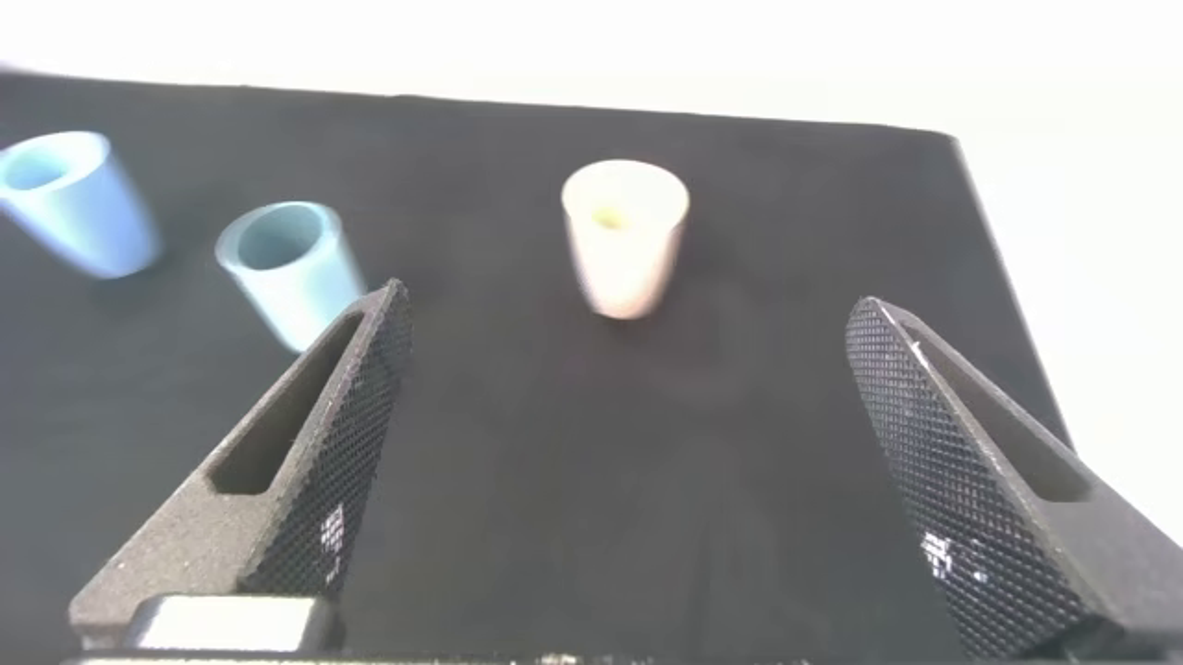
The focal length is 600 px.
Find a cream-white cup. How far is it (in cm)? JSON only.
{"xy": [621, 235], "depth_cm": 39.4}
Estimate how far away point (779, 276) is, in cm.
50.4
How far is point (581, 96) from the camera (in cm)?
70.0
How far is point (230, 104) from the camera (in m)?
0.70
